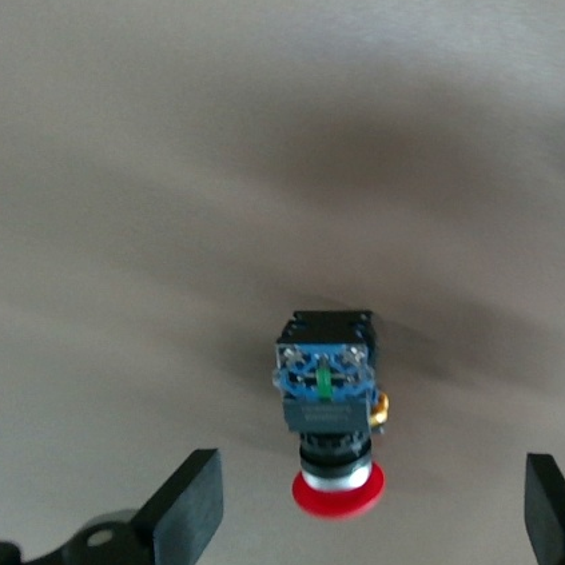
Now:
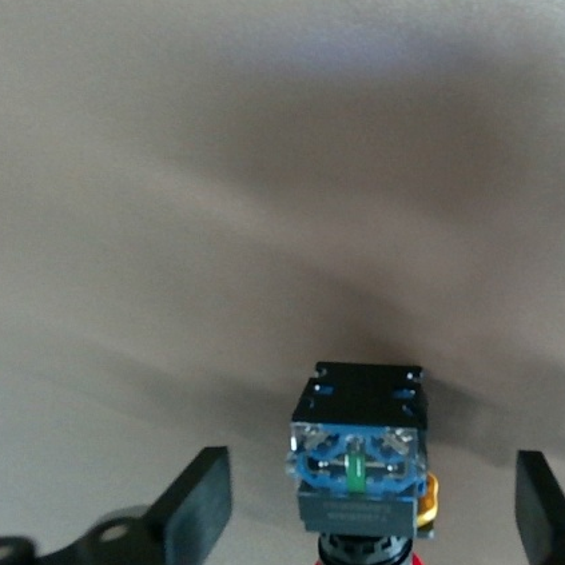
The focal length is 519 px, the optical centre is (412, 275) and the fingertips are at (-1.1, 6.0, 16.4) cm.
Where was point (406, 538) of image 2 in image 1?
[365, 438]
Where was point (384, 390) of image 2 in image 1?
[342, 324]
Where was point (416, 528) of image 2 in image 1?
[370, 425]
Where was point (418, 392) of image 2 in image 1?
[368, 325]
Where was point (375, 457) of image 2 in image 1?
[337, 369]
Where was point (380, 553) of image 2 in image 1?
[344, 447]
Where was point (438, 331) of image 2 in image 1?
[383, 284]
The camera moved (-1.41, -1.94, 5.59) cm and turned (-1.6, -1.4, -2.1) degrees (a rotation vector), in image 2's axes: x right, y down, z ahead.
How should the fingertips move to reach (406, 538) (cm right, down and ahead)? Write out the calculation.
Same point in image 1: (365, 438)
Lens distortion: small
Corrected for the turn = (365, 438) rotated by (1.6, 1.4, 2.1) degrees = (372, 420)
Shift in y = 420 − 538 = -118 px
Pixels from centre = 420 − 275 = 145 px
Depth = (focal length × move down − pixels from centre × move ahead) / shift = (519 × (-1.94) − 145 × 5.59) / (-118) = (-1006.86 − 810.55) / (-118) = -1817.41 / (-118) = 15.4 cm
Right of the camera = (x − centre x) × depth / focal length = (406 − 412) × 15.4 / 519 = -0.2 cm
Down from the camera = (y − centre y) × depth / focal length = (538 − 275) × 15.4 / 519 = 7.8 cm
Offset = (right, down, depth) − fingertips = (-0.2, 7.8, 15.4) − (-1.1, 6.0, 16.4) = (0.9, 1.8, -1.0) cm
Between the fingers? maybe
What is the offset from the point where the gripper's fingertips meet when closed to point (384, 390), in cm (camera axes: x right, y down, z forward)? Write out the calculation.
Same point in image 1: (342, 324)
Lens distortion: small
Corrected for the turn = (342, 324) rotated by (1.6, 1.4, 2.1) degrees = (354, 307)
Shift in y = 307 − 390 = -83 px
Pixels from centre = 307 − 275 = 32 px
Depth = (focal length × move down − pixels from centre × move ahead) / shift = (519 × (-1.94) − 32 × 5.59) / (-83) = (-1006.86 − 178.88) / (-83) = -1185.74 / (-83) = 14.3 cm
Right of the camera = (x − centre x) × depth / focal length = (384 − 412) × 14.3 / 519 = -0.8 cm
Down from the camera = (y − centre y) × depth / focal length = (390 − 275) × 14.3 / 519 = 3.2 cm
Offset = (right, down, depth) − fingertips = (-0.8, 3.2, 14.3) − (-1.1, 6.0, 16.4) = (0.3, -2.8, -2.1) cm
Between the fingers? no
